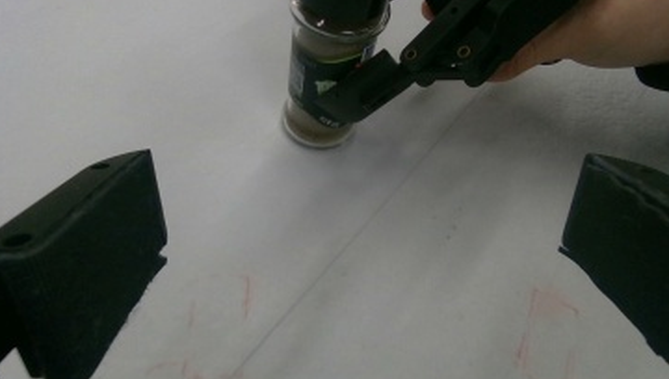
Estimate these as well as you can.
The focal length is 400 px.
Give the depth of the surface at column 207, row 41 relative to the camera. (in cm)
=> 25.5
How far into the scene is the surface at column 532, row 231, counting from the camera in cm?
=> 21.7
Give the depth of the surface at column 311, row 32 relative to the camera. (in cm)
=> 16.1
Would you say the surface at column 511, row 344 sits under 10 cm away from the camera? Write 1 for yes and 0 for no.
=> 0
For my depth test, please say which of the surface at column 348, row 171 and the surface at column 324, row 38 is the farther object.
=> surface at column 348, row 171
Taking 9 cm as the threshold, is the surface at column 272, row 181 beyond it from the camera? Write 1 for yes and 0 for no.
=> 1
